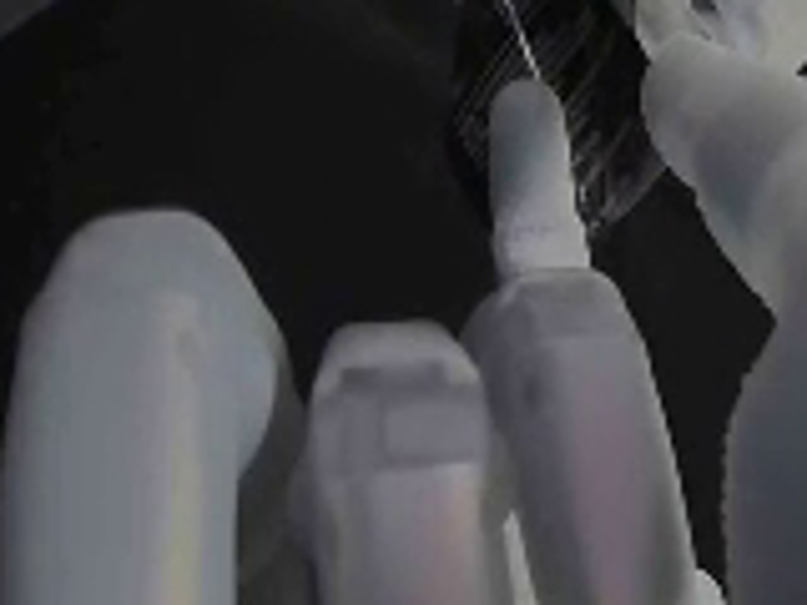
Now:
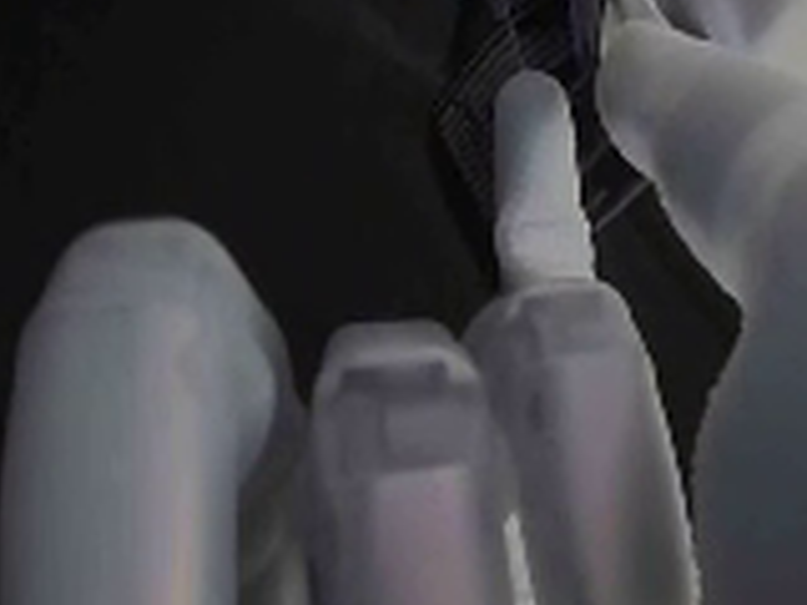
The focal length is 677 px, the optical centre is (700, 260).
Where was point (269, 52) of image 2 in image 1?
[285, 79]
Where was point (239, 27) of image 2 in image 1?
[253, 59]
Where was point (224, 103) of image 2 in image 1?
[245, 135]
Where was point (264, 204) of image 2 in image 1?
[295, 227]
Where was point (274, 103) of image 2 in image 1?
[295, 127]
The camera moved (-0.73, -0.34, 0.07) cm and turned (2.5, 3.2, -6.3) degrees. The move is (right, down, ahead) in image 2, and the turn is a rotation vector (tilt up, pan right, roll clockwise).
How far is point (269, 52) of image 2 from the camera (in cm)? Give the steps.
Match in image 1: (285, 79)
Lens distortion: too large to triangulate
Depth ≈ 63.8 cm
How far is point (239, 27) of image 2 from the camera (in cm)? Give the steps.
Match in image 1: (253, 59)
Lens distortion: too large to triangulate
Depth ≈ 61.7 cm
